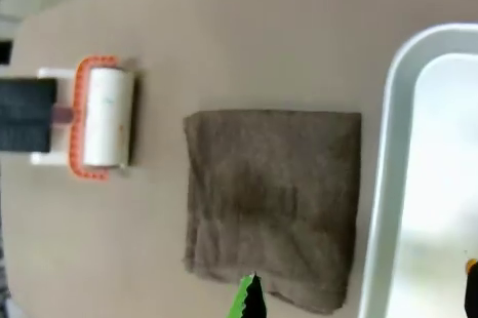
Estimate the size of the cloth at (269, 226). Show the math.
Real span ≈ 14.9 cm
Edge pixels: (267, 290), (273, 110)
Apparent span = √((273 - 267)² + (290 - 110)²) = 180 px
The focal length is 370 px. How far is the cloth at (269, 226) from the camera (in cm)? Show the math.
Distance from the camera = focal length · real span / apparent span = 370 · 14.9 / 180 = 30.6 cm
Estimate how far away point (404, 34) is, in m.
0.265
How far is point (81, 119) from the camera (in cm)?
34.9
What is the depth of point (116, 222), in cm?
41.6
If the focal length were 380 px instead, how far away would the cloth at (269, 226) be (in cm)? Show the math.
Distance from the camera = focal length · real span / apparent span = 380 · 14.9 / 180 = 31.5 cm
